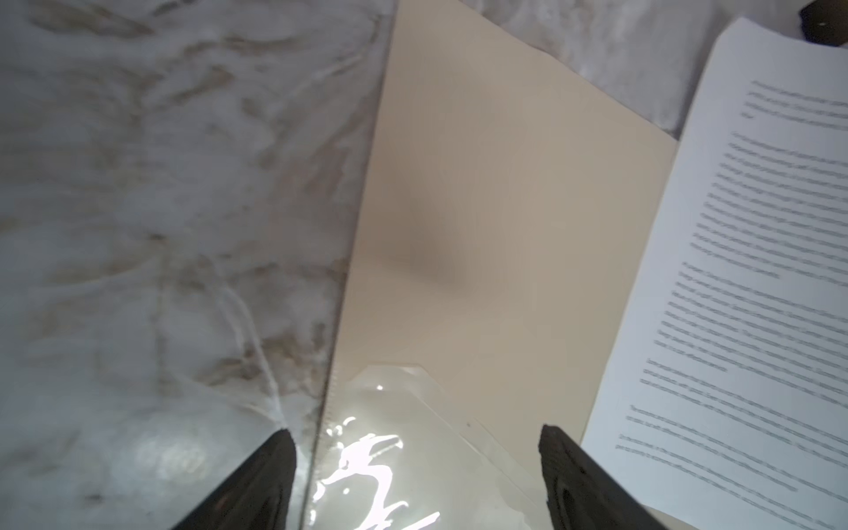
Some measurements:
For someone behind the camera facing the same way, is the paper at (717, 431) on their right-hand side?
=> yes
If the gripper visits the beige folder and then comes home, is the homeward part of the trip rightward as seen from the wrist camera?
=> no
